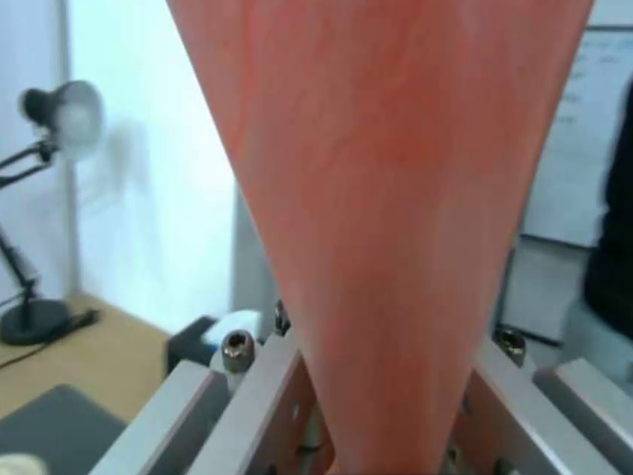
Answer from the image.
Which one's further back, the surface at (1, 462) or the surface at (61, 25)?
surface at (61, 25)
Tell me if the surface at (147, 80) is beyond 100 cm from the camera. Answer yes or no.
No
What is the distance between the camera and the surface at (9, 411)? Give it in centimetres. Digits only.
65.5
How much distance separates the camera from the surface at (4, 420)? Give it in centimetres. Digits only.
63.6
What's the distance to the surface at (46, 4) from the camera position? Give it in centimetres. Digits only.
87.6
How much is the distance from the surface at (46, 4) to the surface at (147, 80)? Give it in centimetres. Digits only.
32.2
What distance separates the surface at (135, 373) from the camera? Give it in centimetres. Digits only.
79.1
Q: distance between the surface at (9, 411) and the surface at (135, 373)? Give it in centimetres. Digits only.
21.7
